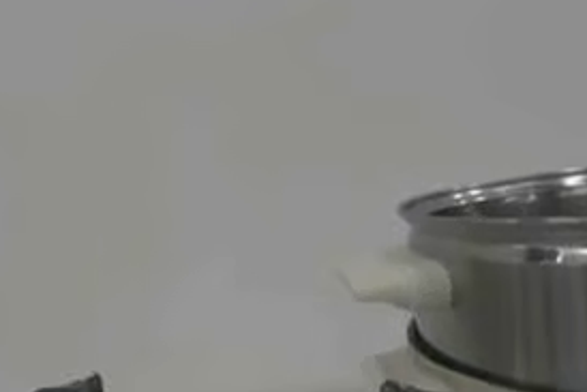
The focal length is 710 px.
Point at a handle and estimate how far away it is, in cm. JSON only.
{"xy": [393, 277], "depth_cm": 34.6}
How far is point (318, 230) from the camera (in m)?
0.713
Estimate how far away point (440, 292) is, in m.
0.333
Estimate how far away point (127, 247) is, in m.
0.721
